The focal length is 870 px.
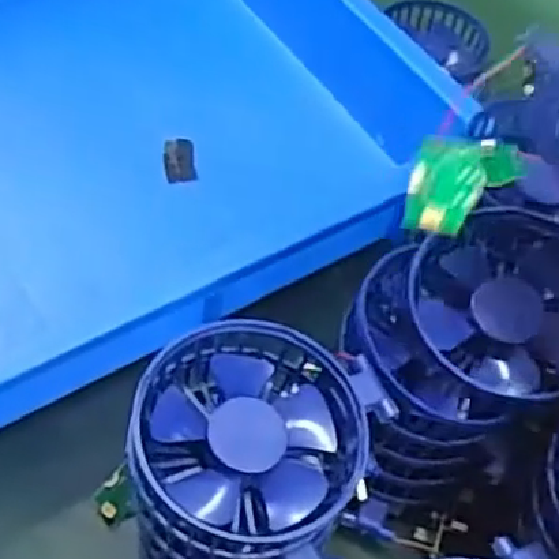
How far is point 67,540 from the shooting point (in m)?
0.451

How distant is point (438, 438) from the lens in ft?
1.275

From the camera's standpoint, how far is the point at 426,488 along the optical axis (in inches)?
17.06

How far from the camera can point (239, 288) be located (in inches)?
19.15

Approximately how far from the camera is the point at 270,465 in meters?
0.335

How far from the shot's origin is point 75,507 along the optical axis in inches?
18.12

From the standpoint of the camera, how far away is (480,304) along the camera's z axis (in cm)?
37.6

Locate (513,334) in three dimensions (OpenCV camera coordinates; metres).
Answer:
(0.098, 0.024, 0.367)

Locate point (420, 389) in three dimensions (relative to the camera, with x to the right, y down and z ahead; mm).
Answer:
(61, 48, 379)

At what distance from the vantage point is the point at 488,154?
15.89 inches

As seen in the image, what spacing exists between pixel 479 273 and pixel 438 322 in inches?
1.61

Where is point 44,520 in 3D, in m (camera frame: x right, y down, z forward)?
(-0.126, 0.129, 0.455)

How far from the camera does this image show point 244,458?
0.333 meters
